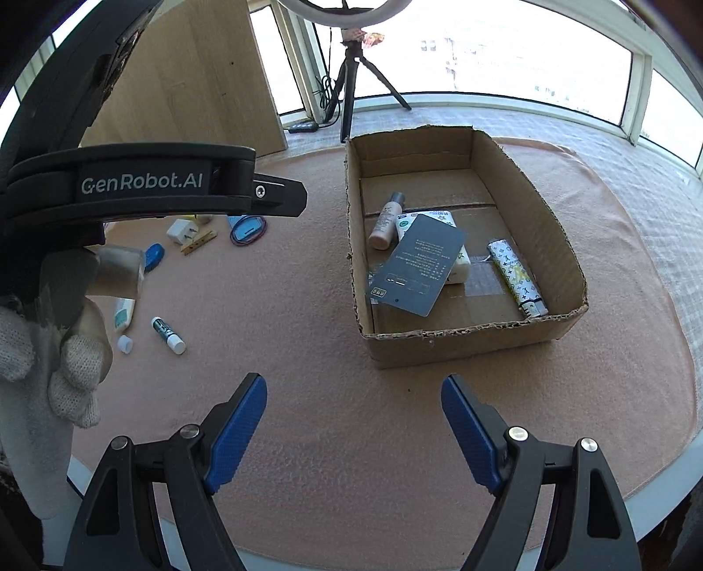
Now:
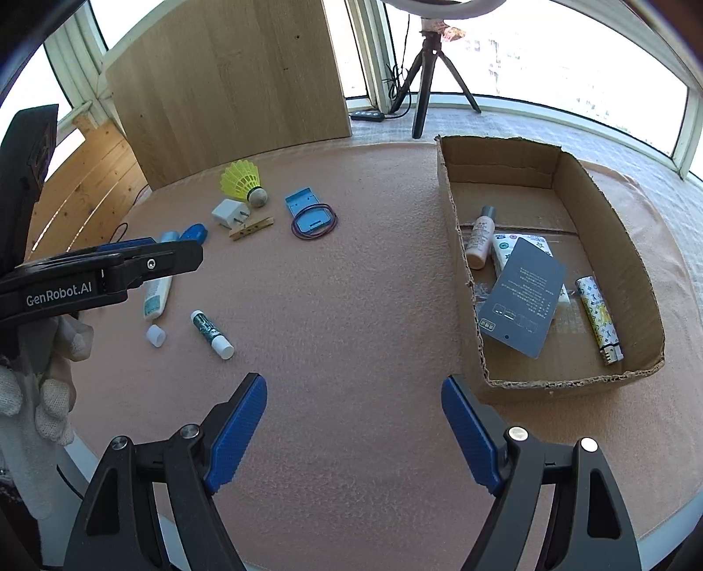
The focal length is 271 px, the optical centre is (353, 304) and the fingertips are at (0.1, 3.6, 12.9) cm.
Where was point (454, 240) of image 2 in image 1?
[353, 226]
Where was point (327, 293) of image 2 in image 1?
[256, 288]
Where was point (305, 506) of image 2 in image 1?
[245, 474]
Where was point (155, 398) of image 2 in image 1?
[127, 398]
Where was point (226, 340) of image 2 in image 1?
[179, 338]
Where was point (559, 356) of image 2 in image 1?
[469, 316]
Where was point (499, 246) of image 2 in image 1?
[399, 225]
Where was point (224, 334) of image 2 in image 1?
[177, 333]
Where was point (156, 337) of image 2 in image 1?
[125, 345]
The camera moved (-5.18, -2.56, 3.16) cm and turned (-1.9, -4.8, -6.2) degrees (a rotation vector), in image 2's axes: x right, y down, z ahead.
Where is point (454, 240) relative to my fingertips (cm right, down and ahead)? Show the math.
Match in image 1: (353, 226)
Lens distortion: too large to triangulate
Depth ≈ 20.3 cm
Right of the camera ≈ 8.1 cm
Down from the camera ≈ -5.2 cm
Offset = (right, down, depth) - fingertips = (8.1, -5.2, 20.3) - (0.1, 3.6, 12.9) = (8.0, -8.8, 7.4) cm
Is that point where the fingertips would close? no
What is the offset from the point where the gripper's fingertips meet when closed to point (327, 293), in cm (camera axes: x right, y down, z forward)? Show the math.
Match in image 1: (256, 288)
Lens distortion: too large to triangulate
Depth ≈ 24.6 cm
Right of the camera = (x - centre x) * depth / focal length = (327 - 353) * 24.6 / 271 = -2.4 cm
Down from the camera = (y - centre y) * depth / focal length = (293 - 304) * 24.6 / 271 = -1.0 cm
Offset = (right, down, depth) - fingertips = (-2.4, -1.0, 24.6) - (0.1, 3.6, 12.9) = (-2.5, -4.6, 11.7) cm
Is that point where the fingertips would close? no
